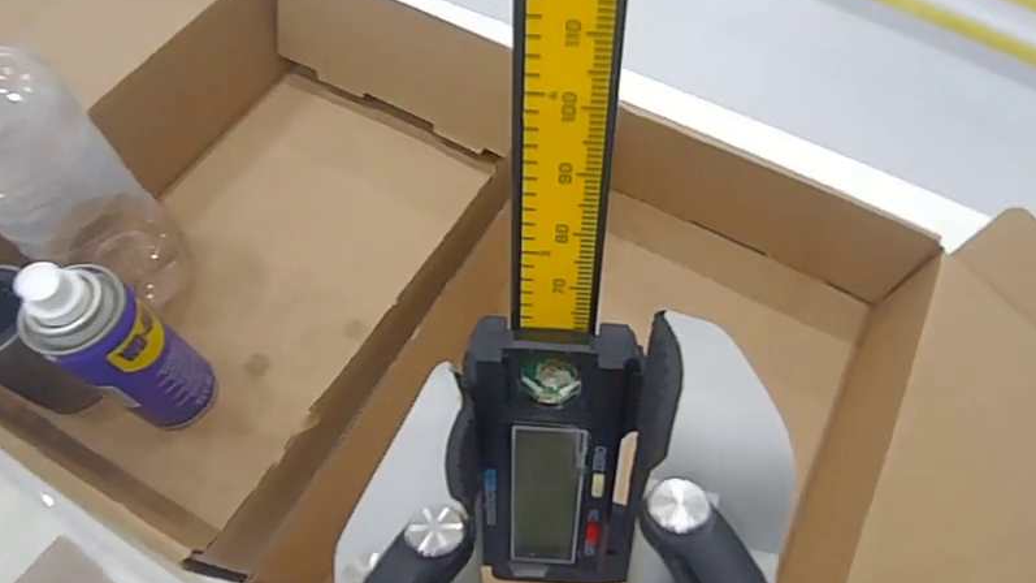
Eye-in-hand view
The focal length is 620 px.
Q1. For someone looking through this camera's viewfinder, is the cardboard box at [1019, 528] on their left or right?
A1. right

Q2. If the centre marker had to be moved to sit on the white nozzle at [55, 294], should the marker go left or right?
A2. left

